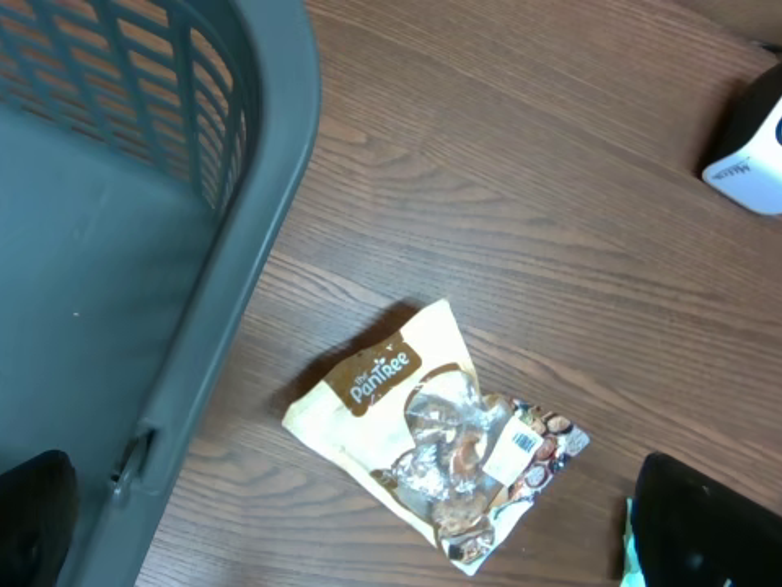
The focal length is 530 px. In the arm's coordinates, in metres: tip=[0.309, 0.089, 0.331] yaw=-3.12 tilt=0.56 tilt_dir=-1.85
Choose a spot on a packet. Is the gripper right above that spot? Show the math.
Packet: at (452, 450)
Spot straight below the gripper: (269, 368)
Gap right in the image ~ 0.142 m
Gap up in the image ~ -0.063 m
Image right, in the arm's axes = (cos(yaw), sin(yaw)) = (cos(-3.12), sin(-3.12)) = (-1.000, -0.022)
Image up, in the arm's axes = (-sin(yaw), cos(yaw)) = (0.022, -1.000)
Move = gap right * image right + gap up * image up = 0.142 * (-1.000, -0.022) + (-0.063) * (0.022, -1.000) = (-0.143, 0.060) m
Goal = tip + move = (0.309, 0.089) + (-0.143, 0.060) = (0.166, 0.149) m
Distance to move = sqrt((-0.143)**2 + 0.060**2) = 0.155 m
Lined up (within 0.02 m)? 0.155 >= 0.02, so no
